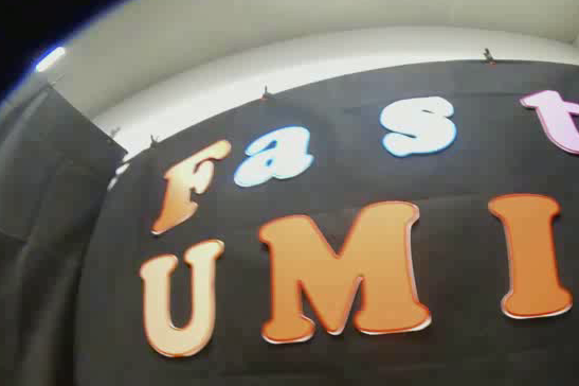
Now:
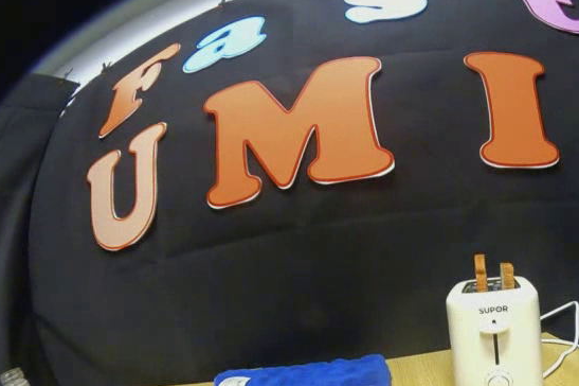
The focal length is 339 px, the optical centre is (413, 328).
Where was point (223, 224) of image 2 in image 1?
[276, 354]
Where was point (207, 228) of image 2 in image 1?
[260, 354]
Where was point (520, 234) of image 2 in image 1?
[536, 376]
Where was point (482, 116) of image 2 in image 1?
[504, 265]
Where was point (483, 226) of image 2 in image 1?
[504, 371]
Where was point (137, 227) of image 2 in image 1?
[193, 341]
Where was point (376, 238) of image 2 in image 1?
[412, 380]
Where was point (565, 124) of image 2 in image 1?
[577, 265]
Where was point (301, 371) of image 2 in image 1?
out of view
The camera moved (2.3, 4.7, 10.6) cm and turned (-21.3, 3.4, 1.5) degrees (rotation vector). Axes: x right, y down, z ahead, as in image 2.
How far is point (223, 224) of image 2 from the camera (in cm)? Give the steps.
Match in image 1: (276, 354)
Lens distortion: too large to triangulate
Depth ≈ 57.3 cm
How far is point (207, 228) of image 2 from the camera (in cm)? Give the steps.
Match in image 1: (260, 354)
Lens distortion: too large to triangulate
Depth ≈ 57.2 cm
